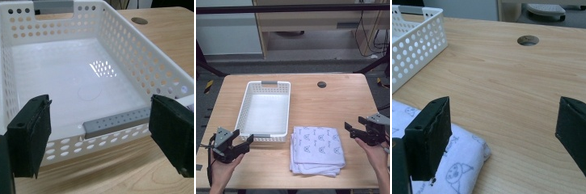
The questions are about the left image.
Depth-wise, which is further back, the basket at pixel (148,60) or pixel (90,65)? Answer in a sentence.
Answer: The farther one is pixel (90,65).
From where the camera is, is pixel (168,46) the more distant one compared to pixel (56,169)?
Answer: yes
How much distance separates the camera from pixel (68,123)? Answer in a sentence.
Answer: Its depth is about 24.0 centimetres.
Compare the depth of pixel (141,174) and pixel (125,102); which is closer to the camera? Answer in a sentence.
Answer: Pretty sure it's pixel (141,174).
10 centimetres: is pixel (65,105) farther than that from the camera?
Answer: yes
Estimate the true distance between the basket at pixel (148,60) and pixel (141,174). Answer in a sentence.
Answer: I'd say 15.7 centimetres.
